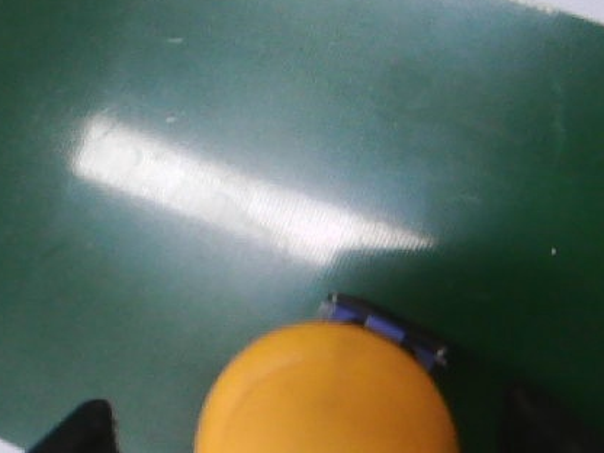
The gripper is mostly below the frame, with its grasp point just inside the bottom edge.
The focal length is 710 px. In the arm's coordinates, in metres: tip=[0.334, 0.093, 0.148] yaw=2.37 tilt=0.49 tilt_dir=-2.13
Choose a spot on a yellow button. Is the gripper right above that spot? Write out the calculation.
Yellow button: pixel (328, 449)
Going straight down, the gripper lands at: (318, 448)
Offset right in the picture ≈ 0.004 m
Offset up in the picture ≈ 0.002 m
Picture right, in the arm's axes = (cos(yaw), sin(yaw)) = (cos(2.37), sin(2.37)) = (-0.717, 0.697)
Picture up, in the arm's axes = (-sin(yaw), cos(yaw)) = (-0.697, -0.717)
Move = offset right × picture right + offset up × picture up = 0.004 × (-0.717, 0.697) + 0.002 × (-0.697, -0.717) = (-0.004, 0.001) m
Target = tip + move = (0.334, 0.093) + (-0.004, 0.001) = (0.330, 0.094) m
Distance to move = √((-0.004)² + 0.001²) = 0.004 m
Lined up (within 0.02 m)? 0.004 < 0.02, so yes
